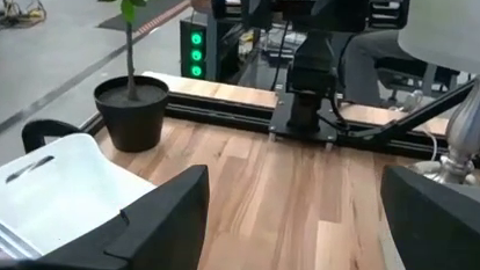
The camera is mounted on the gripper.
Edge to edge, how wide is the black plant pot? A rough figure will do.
approximately 4 inches

